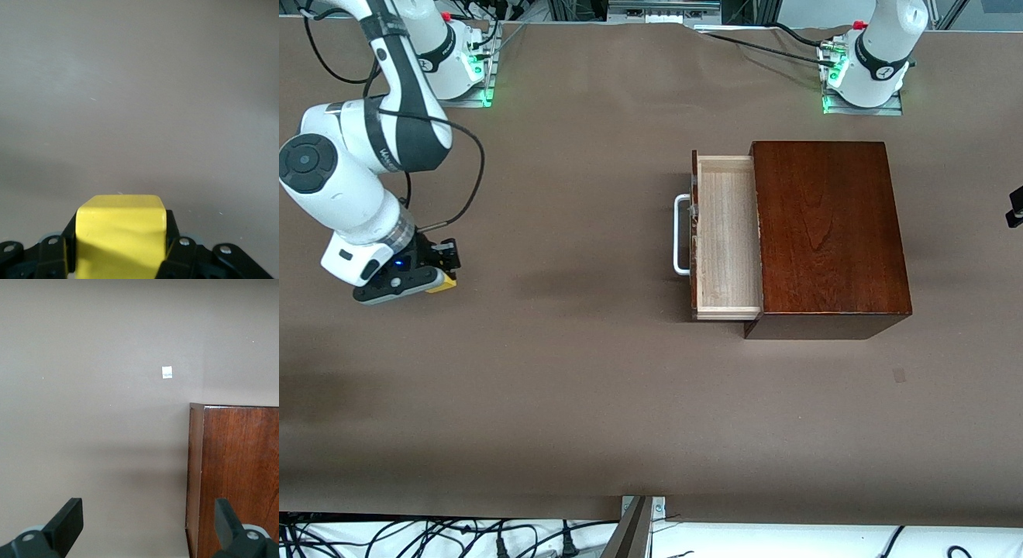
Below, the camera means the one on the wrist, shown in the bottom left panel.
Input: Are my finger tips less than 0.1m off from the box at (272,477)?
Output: No.
